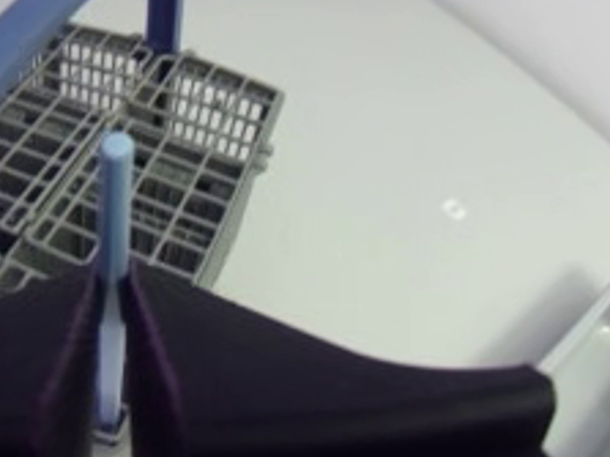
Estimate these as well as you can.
Does the gap between the lens and point [23, 214] exceed 45 cm?
A. Yes B. No
B.
What's the z-distance of point [305, 192] from the camera?
A. 46.1 cm B. 23.9 cm
A.
Where along the depth axis is point [280, 277], counting from the camera?
A. 40.5 cm B. 28.9 cm C. 20.6 cm
A.
Which has more distance from the camera: point [20, 266] or point [233, 31]?
A. point [20, 266] B. point [233, 31]
B.
I'd like the distance from the camera to point [411, 149].
A. 52.6 cm B. 25.2 cm
A.
What distance is point [518, 266] from the camera at?
A. 46.8 cm B. 27.3 cm C. 137.7 cm D. 80.3 cm
A.
